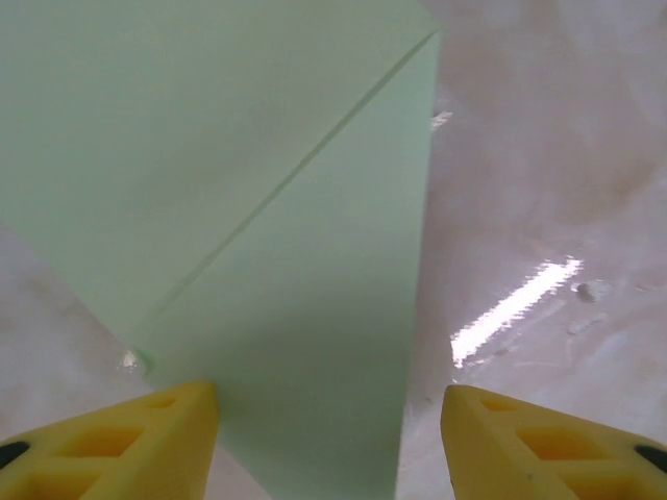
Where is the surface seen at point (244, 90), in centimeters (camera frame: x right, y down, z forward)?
(-2.2, -4.3, 10.7)

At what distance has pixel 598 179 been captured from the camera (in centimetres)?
11.2

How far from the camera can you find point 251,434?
0.108 m

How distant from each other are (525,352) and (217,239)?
0.306 ft

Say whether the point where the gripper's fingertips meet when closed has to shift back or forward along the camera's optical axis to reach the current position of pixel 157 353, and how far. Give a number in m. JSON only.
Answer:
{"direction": "forward", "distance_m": 0.019}

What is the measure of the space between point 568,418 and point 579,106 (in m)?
0.082

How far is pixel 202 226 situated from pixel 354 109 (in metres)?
0.051

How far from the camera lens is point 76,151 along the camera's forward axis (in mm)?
109

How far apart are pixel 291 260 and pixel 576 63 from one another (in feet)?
0.302

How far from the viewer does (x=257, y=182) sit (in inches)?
4.30

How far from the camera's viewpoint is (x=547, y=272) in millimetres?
115

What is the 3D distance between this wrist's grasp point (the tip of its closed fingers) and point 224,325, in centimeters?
3.5

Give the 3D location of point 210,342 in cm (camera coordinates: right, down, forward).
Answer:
(-3.1, 2.4, 10.9)

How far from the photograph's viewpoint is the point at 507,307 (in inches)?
4.57

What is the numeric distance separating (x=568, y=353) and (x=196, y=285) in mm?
108

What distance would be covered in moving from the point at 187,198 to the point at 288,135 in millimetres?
32

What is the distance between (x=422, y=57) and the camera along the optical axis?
106mm

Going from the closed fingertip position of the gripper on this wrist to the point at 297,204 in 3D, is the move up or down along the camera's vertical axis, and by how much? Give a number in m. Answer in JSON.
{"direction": "up", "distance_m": 0.047}

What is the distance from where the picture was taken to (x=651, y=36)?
107 mm

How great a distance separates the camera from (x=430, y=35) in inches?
4.17

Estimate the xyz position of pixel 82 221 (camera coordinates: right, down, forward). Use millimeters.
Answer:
(-67, -9, 112)

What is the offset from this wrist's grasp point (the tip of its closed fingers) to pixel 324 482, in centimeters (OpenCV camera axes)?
(-0.1, 2.7, 1.5)
